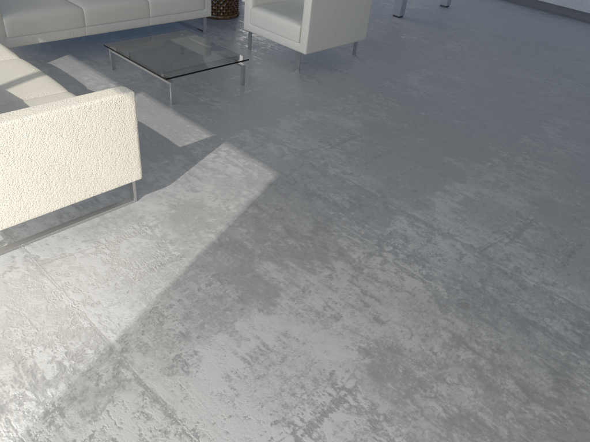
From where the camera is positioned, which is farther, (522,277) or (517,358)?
(522,277)

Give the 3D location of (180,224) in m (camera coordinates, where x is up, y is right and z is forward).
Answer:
(-0.02, -0.54, 2.42)

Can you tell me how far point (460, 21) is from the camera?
609 centimetres

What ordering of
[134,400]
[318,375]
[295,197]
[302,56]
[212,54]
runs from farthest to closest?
[302,56] → [212,54] → [295,197] → [318,375] → [134,400]

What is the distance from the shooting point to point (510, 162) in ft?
10.8

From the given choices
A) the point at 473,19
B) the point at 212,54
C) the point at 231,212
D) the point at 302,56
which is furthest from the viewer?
the point at 473,19

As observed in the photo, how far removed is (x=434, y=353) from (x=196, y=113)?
2242 millimetres

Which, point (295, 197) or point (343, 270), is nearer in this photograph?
point (343, 270)

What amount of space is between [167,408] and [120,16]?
11.2 feet

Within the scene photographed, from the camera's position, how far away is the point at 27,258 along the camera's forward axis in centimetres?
213

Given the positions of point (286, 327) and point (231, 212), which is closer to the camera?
point (286, 327)

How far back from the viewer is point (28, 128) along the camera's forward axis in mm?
1910

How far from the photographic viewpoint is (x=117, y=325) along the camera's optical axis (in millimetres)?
1897

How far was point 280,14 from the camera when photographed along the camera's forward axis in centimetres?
415

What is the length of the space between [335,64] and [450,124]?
1.29 meters

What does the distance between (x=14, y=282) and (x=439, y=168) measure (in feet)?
7.68

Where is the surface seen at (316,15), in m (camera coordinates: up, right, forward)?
(1.59, 0.16, 3.96)

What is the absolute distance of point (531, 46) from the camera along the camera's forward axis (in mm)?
5528

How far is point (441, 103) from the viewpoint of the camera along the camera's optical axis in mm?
3960

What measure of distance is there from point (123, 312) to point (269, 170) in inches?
49.4

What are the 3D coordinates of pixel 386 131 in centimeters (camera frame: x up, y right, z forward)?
(61, 62, 346)

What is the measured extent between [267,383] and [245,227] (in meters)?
0.88

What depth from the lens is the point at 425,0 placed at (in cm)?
683
